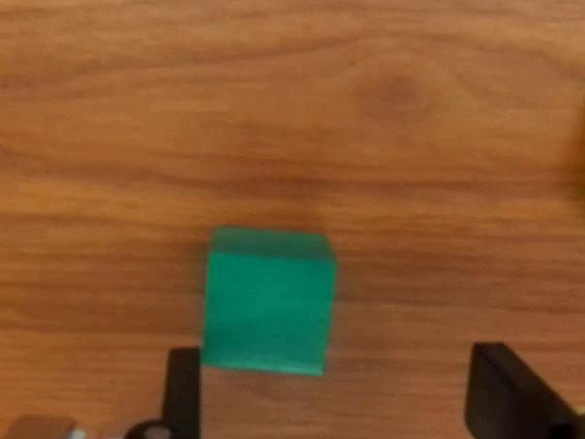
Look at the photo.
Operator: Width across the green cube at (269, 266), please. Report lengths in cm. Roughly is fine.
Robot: I'd estimate 3 cm.
